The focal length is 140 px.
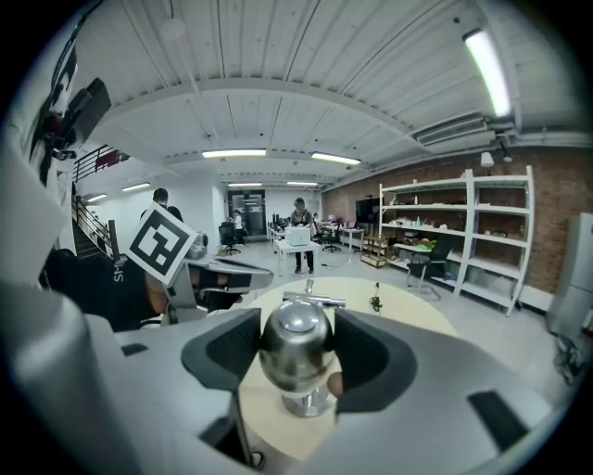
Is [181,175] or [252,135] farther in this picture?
[181,175]

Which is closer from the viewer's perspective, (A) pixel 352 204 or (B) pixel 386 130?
(B) pixel 386 130

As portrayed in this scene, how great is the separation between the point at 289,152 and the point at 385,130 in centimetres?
213.1

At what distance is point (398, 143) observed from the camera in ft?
7.372

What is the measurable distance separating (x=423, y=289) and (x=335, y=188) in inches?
185.80

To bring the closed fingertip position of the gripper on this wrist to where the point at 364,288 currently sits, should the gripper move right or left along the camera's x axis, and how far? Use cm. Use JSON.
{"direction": "right", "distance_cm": 42.4}

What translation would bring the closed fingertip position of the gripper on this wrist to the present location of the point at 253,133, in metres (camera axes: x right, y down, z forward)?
(-0.821, -2.068, 2.079)

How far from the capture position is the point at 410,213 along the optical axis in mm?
2704

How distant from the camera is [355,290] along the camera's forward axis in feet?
2.567

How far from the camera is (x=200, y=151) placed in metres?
2.481

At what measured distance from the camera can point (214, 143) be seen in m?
2.272

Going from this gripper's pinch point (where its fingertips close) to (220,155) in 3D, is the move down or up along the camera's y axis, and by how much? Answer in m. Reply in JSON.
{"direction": "up", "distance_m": 1.604}

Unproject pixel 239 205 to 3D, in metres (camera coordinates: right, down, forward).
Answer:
(-2.368, -1.416, 5.374)

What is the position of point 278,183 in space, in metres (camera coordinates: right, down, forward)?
(-0.726, -2.180, 5.092)

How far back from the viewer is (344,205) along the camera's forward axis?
5353 mm

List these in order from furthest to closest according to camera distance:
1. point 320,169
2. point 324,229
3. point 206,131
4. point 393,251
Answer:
point 324,229
point 320,169
point 393,251
point 206,131

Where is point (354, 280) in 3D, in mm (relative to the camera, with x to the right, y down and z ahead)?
(400, 285, 918)

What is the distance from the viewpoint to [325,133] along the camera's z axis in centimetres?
228.6

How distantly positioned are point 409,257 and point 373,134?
8.824 ft

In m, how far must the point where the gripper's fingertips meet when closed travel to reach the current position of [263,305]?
0.662

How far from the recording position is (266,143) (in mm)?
2611

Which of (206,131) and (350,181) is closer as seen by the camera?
(206,131)

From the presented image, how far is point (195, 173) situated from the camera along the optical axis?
3.471 meters

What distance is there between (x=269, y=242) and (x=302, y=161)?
3571 mm

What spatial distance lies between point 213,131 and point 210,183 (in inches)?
95.93

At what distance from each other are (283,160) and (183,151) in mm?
2472

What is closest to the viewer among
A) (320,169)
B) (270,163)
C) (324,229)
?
(270,163)
